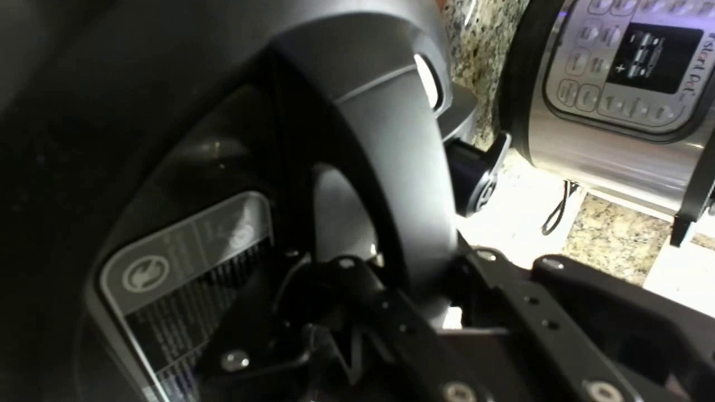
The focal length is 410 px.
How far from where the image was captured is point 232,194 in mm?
137

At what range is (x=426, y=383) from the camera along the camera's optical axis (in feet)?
0.235

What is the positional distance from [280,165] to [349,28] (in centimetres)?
5.0

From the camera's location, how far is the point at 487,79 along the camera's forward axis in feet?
1.275

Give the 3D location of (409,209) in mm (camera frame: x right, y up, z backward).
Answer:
(15, -2, -123)

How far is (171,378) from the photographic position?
15.0 cm

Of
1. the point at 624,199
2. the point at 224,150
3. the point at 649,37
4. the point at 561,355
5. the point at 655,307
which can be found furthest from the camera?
the point at 624,199

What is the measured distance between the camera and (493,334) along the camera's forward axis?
0.318 feet

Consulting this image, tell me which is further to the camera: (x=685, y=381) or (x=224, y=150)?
(x=224, y=150)

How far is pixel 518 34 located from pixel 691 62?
0.144 metres

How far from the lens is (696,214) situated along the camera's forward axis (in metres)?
0.338

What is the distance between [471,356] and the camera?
7.8 centimetres

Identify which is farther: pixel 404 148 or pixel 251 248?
pixel 251 248

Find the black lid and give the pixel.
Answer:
[175, 137]

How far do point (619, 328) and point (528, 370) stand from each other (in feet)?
0.130

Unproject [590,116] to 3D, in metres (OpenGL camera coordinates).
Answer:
(0.188, 0.070, -0.336)

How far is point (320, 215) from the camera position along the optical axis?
14.2 cm

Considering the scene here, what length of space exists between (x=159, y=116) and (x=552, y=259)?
122mm
